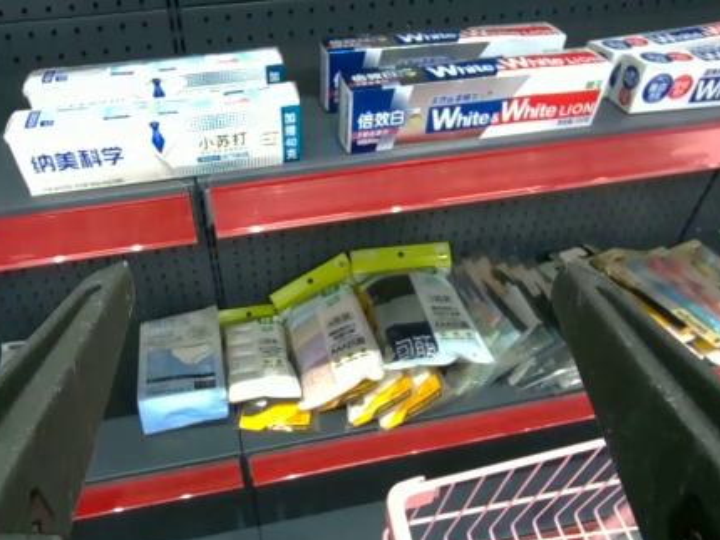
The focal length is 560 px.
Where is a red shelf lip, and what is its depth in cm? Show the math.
Pixel: (297, 201)
Endpoints: (522, 147), (528, 193)
Size in the image = sqrt((528 - 522)^2 + (193 - 147)^2) = 46 px
True size: about 3.9 cm
Depth = focal length * true size / size in the image = 560 * 3.9 / 46 = 47.5 cm
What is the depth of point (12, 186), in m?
0.44
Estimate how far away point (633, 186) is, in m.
0.90
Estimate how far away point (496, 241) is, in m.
0.92
